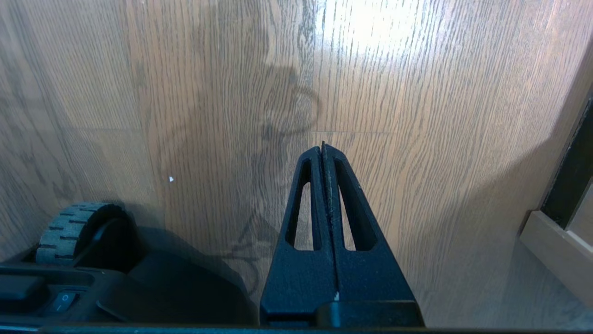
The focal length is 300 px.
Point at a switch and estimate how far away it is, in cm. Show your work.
Location: (65, 299)
Edges: (57, 312), (69, 291)
Apparent span = √((69 − 57)² + (312 − 291)²) = 24 px
Real span ≈ 2.4 cm
Distance = focal length × real span ÷ apparent span = 300 × 2.4 ÷ 24 = 30.0 cm
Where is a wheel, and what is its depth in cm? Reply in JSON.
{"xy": [66, 237], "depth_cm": 39.6}
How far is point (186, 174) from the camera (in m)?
0.474
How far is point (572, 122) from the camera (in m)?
0.427
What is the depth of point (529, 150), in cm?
44.7
